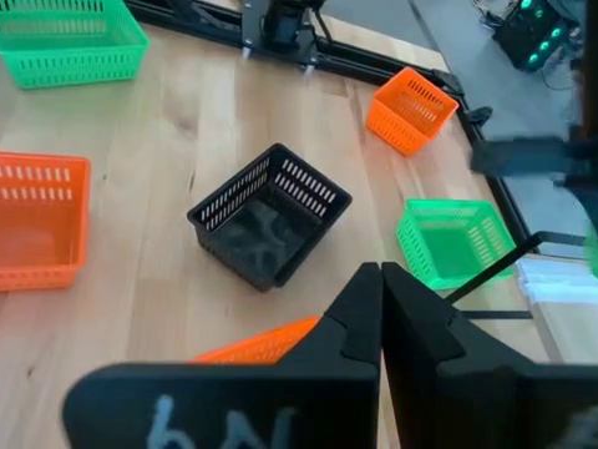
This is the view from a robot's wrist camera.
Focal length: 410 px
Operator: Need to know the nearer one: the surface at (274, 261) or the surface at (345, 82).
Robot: the surface at (274, 261)
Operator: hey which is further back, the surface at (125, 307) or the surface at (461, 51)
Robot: the surface at (461, 51)
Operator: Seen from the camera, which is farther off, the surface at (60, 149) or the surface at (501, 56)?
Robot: the surface at (501, 56)
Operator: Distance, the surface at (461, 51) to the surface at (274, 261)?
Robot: 111.4 inches
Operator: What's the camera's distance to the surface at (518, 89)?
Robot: 106.0 inches
